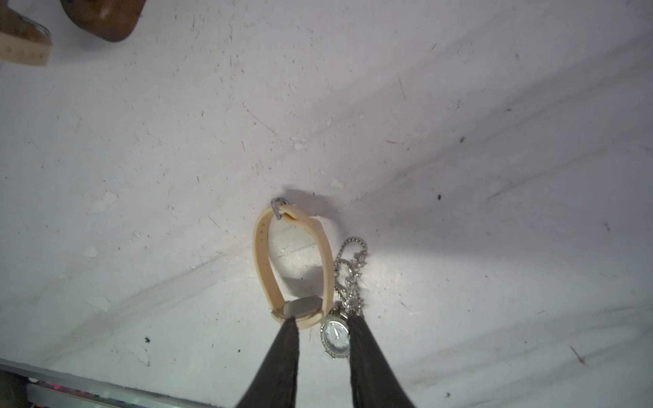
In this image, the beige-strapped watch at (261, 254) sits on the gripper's left.
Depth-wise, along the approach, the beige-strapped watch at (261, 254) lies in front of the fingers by 69 mm.
